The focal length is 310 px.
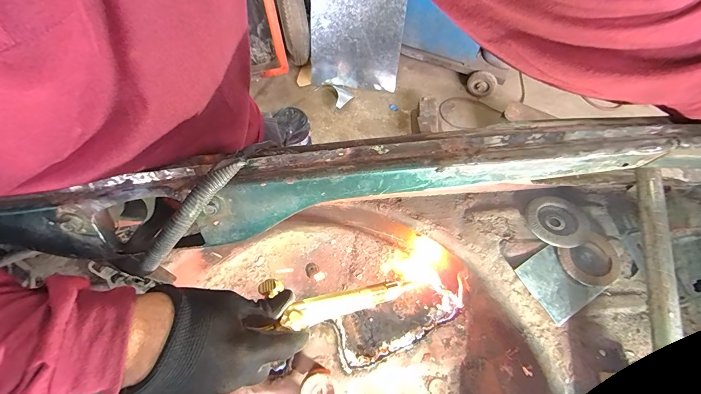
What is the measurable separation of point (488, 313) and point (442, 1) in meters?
0.453

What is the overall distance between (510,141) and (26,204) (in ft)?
1.240

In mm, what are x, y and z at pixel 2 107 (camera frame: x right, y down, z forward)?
(-180, -46, 162)

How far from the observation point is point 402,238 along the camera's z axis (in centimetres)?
56.0

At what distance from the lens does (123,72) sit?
0.633 feet

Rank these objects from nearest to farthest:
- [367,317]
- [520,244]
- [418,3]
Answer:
[520,244] → [367,317] → [418,3]

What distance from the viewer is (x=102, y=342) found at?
211 millimetres

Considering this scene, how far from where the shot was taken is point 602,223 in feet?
1.600

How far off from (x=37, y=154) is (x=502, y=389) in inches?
24.57

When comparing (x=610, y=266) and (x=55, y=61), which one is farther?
(x=610, y=266)

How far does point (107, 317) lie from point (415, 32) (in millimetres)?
1857

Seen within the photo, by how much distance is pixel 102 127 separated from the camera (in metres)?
0.221

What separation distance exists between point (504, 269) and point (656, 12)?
0.346 metres

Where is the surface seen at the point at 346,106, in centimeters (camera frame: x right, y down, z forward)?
(-2.1, -50.3, 174.9)

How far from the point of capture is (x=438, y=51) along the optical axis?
5.601 feet

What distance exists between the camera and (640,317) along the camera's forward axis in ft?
1.402

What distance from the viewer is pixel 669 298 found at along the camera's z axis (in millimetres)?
353

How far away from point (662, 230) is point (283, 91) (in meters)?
1.732

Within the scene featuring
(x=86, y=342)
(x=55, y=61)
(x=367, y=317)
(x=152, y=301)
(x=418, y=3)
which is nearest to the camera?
(x=55, y=61)

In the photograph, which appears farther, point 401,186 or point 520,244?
point 520,244

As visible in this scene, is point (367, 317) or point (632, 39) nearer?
point (632, 39)

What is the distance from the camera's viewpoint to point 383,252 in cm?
59.7

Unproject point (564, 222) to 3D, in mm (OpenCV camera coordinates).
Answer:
(331, 39, 485)
